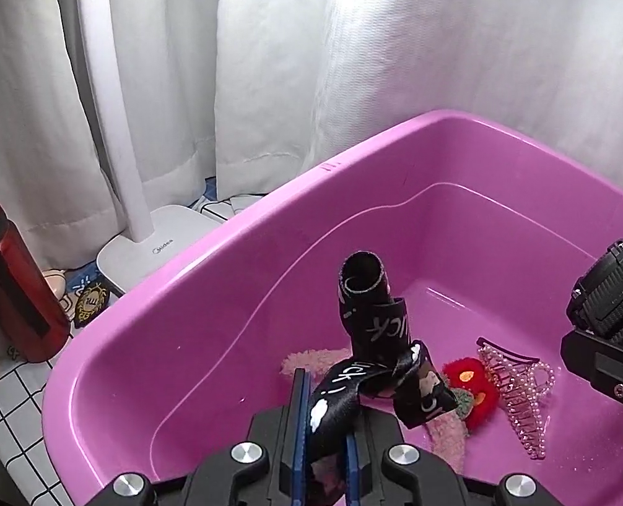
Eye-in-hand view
| pixel of the pink beaded hair comb | (519, 391) |
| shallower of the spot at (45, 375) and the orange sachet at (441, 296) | No orange sachet in this image |
| the pink tub at (175, 298) depth from viewpoint | 5.7 inches |
| the black printed ribbon bow camera range | 4.5 inches |
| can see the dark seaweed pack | No |
